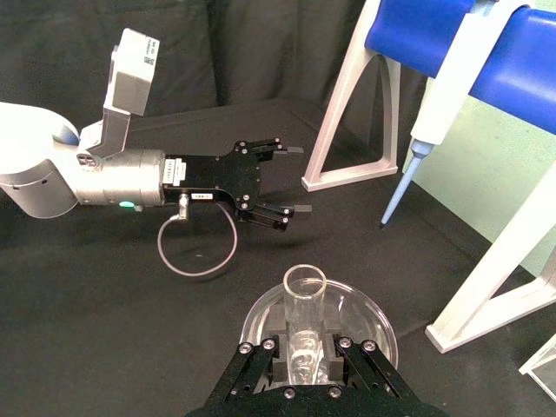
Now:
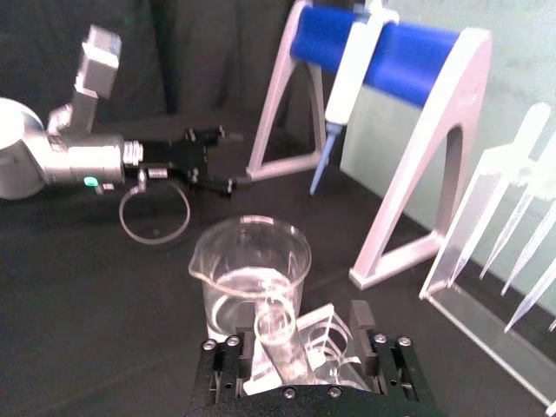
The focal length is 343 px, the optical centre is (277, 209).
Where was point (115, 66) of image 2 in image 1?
[150, 80]
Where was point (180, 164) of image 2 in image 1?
[228, 189]
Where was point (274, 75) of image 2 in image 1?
[342, 70]
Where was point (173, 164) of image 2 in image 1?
[220, 188]
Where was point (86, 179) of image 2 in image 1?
[121, 203]
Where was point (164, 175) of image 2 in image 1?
[209, 198]
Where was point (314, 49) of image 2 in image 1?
[399, 42]
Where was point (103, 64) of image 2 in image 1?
[134, 77]
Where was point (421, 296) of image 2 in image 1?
[522, 370]
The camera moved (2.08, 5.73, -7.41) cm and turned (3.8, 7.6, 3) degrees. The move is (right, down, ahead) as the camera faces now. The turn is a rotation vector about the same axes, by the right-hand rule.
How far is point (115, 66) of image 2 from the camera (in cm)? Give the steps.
Match in image 1: (150, 80)
Lens distortion: small
With the camera's turn undone = (150, 80) rotated by (-3.8, -7.6, -3) degrees = (92, 107)
Parallax in y = 107 - 66 = 41 px
Pixels from centre = 107 - 209 = -102 px
Depth = (focal length · move down - pixels from centre · move ahead) / parallax = (343 · 5.73 - (-102) · (-7.41)) / 41 = (1965.39 - 755.82) / 41 = 1209.57 / 41 = 29.5 cm
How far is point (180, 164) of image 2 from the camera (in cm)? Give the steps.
Match in image 1: (228, 189)
Lens distortion: small
With the camera's turn undone = (228, 189) rotated by (-3.8, -7.6, -3) degrees = (180, 215)
Parallax in y = 215 - 164 = 51 px
Pixels from centre = 215 - 209 = 6 px
Depth = (focal length · move down - pixels from centre · move ahead) / parallax = (343 · 5.73 - 6 · (-7.41)) / 51 = (1965.39 - (-44.46)) / 51 = 2009.85 / 51 = 39.4 cm
